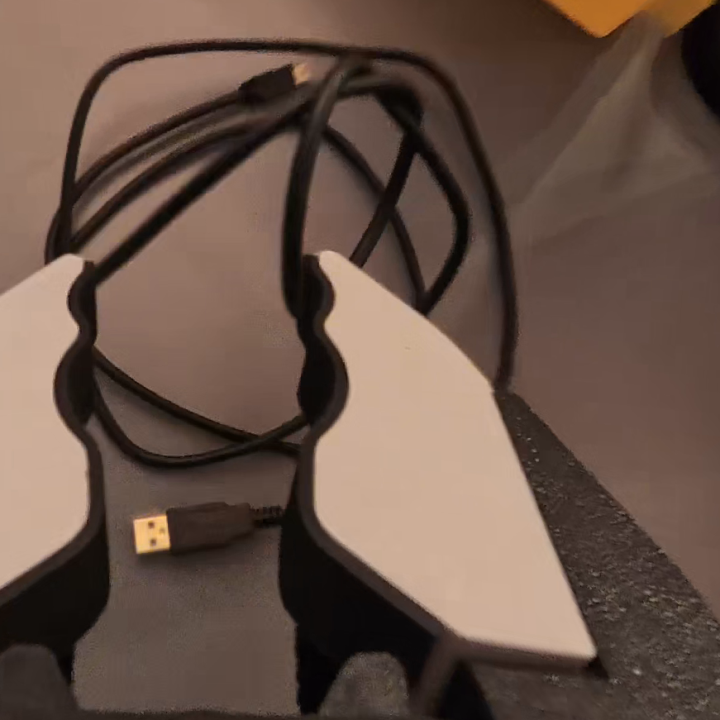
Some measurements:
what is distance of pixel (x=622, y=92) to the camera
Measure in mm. ~347 millimetres.
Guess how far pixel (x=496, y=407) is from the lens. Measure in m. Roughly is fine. ~0.10 metres.
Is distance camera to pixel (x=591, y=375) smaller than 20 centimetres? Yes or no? No.
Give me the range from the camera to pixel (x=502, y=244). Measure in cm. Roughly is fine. ~30 centimetres.
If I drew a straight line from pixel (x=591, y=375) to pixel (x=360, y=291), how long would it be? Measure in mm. ~219 millimetres.
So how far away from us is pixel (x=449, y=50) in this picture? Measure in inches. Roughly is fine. ~13 inches.
